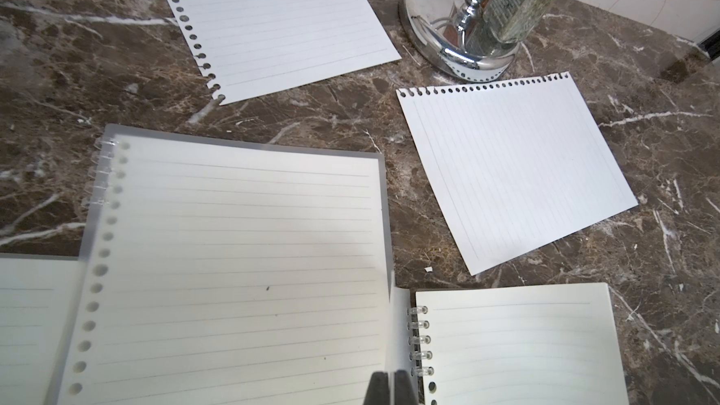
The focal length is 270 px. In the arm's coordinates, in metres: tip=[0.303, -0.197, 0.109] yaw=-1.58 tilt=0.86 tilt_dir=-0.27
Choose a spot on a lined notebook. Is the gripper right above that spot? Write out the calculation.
Lined notebook: pixel (226, 351)
Where the gripper would land: (346, 363)
Offset right in the image ≈ -0.072 m
Offset up in the image ≈ 0.007 m
Image right, in the arm's axes = (cos(yaw), sin(yaw)) = (cos(-1.58), sin(-1.58)) = (-0.009, -1.000)
Image up, in the arm's axes = (-sin(yaw), cos(yaw)) = (1.000, -0.009)
Move = offset right × image right + offset up × image up = -0.072 × (-0.009, -1.000) + 0.007 × (1.000, -0.009) = (0.008, 0.072) m
New position = tip + move = (0.303, -0.197) + (0.008, 0.072) = (0.311, -0.125) m
Length of the move = √(0.008² + 0.072²) = 0.072 m
Lined up (within 0.02 m)? 0.072 ≥ 0.02, so no
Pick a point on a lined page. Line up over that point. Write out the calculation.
Lined page: pixel (527, 402)
Where the gripper would land: (346, 363)
Offset right in the image ≈ 0.140 m
Offset up in the image ≈ -0.029 m
Image right, in the arm's axes = (cos(yaw), sin(yaw)) = (cos(-1.58), sin(-1.58)) = (-0.009, -1.000)
Image up, in the arm's axes = (-sin(yaw), cos(yaw)) = (1.000, -0.009)
Move = offset right × image right + offset up × image up = 0.140 × (-0.009, -1.000) + (-0.029) × (1.000, -0.009) = (-0.030, -0.140) m
New position = tip + move = (0.303, -0.197) + (-0.030, -0.140) = (0.273, -0.337) m
Length of the move = √((-0.030)² + (-0.140)²) = 0.143 m
Lined up to begin with (within 0.02 m)? 0.143 ≥ 0.02, so no
